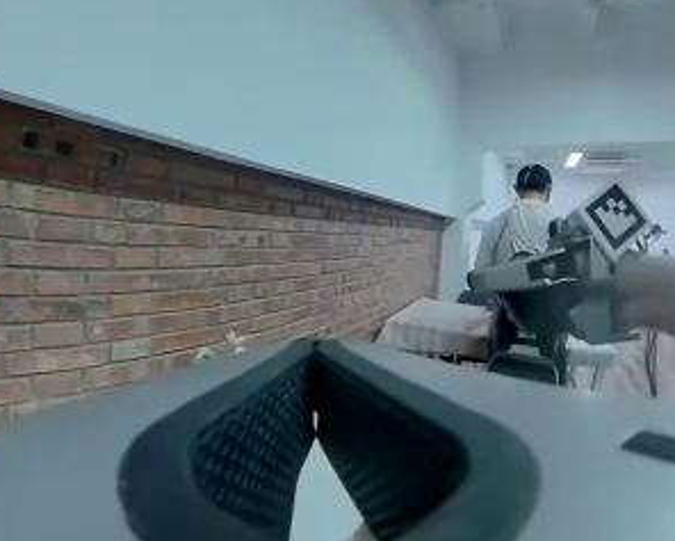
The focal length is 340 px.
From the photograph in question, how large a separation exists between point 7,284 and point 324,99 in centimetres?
109.0

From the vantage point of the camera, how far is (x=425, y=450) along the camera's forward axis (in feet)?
0.255

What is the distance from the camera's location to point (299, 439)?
0.366 feet

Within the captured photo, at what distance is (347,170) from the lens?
4.365 ft

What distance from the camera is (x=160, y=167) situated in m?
0.781

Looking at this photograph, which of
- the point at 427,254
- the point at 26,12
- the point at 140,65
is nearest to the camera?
the point at 26,12

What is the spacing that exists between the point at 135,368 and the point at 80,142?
577 mm

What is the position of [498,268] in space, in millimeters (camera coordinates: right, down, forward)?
(175, 3, 369)

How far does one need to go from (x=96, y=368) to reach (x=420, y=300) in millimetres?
2264

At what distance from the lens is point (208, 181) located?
0.925m

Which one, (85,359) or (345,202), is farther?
(345,202)

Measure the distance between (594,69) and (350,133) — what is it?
3150 mm

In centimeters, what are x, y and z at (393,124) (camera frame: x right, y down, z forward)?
(30.8, -75.3, 168.7)

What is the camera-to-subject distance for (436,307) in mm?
2454

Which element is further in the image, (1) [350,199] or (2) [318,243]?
(1) [350,199]

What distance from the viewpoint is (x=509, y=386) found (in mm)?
88

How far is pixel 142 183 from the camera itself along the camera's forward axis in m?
0.749

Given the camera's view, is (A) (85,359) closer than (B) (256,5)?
Yes

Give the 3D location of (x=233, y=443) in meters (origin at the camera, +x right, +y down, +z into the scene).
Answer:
(-0.024, 0.043, 0.081)

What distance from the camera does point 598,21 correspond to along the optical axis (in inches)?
95.14

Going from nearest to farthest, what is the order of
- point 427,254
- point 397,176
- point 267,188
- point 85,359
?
point 85,359 → point 267,188 → point 397,176 → point 427,254

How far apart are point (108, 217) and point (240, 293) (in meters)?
0.509

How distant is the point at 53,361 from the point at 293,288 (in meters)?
0.862
